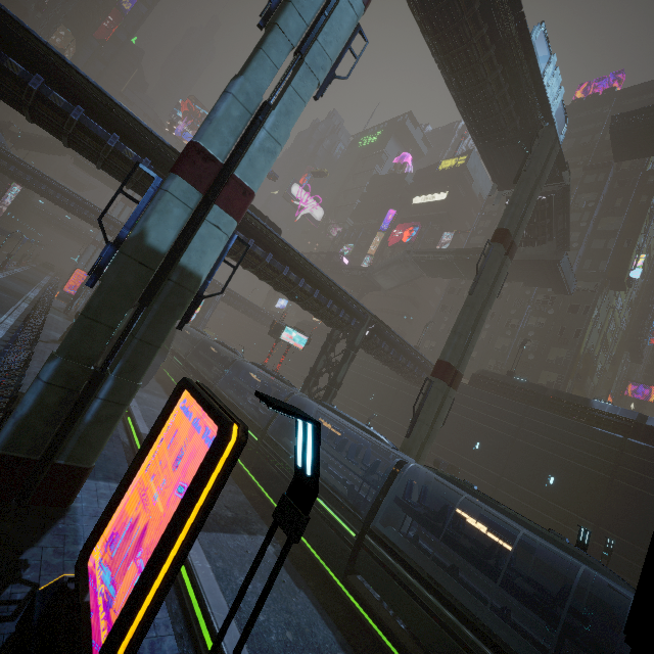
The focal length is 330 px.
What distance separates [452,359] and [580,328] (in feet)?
92.0

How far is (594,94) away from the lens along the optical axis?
51.1 m

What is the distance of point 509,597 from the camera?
18953mm

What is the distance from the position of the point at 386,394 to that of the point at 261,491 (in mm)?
20527

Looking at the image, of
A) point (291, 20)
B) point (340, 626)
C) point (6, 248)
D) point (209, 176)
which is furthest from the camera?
point (6, 248)

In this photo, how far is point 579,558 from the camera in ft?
29.5

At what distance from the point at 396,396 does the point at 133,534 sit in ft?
95.0

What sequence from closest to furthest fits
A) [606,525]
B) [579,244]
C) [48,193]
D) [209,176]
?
1. [209,176]
2. [606,525]
3. [48,193]
4. [579,244]

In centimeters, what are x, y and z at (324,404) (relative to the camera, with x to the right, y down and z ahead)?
(-14, 427, 1809)

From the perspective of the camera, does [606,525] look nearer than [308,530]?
No

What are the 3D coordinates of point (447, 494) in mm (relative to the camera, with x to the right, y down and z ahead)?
(9914, 13795, 27000)

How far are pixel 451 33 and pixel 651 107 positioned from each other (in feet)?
81.3

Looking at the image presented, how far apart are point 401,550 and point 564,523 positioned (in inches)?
680

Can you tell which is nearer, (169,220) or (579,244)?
(169,220)

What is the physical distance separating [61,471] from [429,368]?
89.9 ft

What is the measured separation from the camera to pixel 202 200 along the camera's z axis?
921 centimetres

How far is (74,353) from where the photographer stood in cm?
810

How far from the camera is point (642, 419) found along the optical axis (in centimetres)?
2225

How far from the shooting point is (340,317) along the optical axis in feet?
74.9

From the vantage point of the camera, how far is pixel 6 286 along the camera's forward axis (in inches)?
1345

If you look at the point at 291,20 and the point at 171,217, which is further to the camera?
the point at 291,20

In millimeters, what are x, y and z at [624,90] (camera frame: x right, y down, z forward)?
(42131, -33459, 46250)

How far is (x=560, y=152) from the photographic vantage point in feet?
83.0
